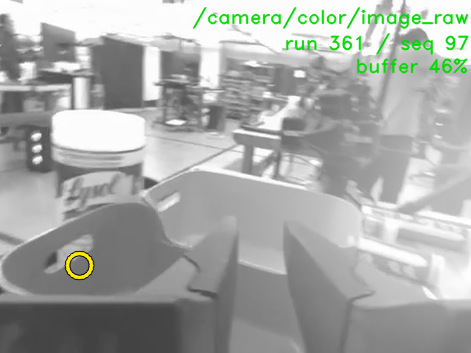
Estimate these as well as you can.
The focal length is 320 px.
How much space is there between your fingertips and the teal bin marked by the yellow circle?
29.3 centimeters
